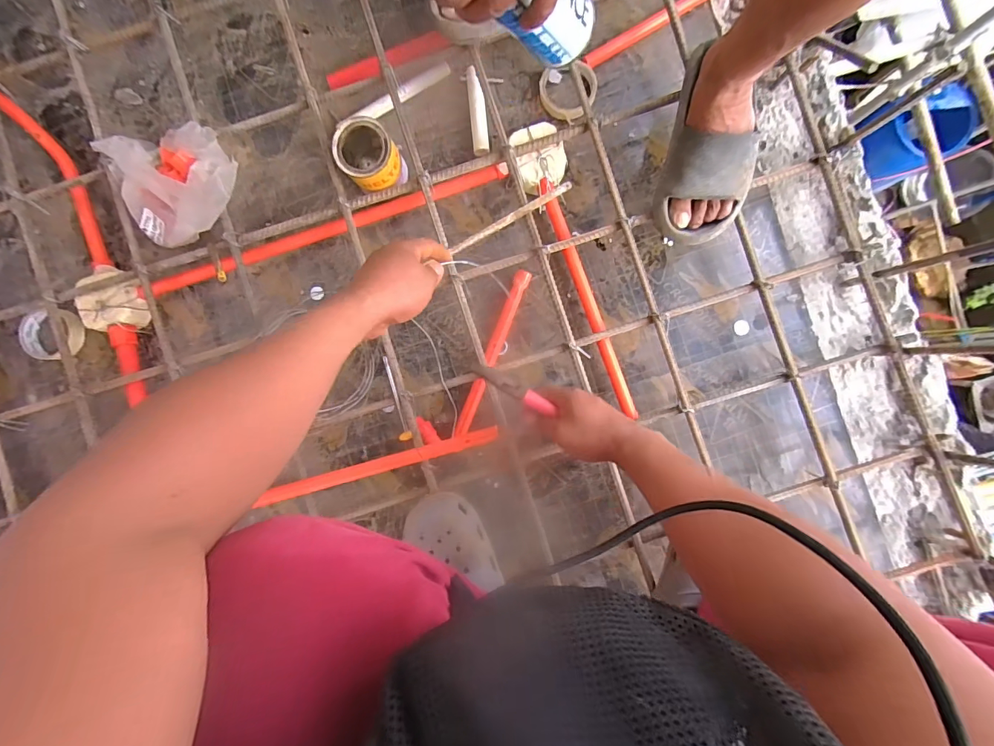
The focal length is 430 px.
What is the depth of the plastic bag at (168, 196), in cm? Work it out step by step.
Endpoints: (114, 136), (177, 247)
Actual size ≈ 19.4 cm
Size in pixels = √((177 - 114)² + (247 - 136)²) = 128 px
Depth = focal length · actual size / size in pixels = 430 · 19.4 / 128 = 65.2 cm
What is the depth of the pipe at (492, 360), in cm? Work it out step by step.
Endpoints: (525, 271), (458, 438)
Actual size ≈ 29.1 cm
Size in pixels = √((525 - 458)² + (438 - 271)²) = 180 px
Depth = focal length · actual size / size in pixels = 430 · 29.1 / 180 = 69.5 cm
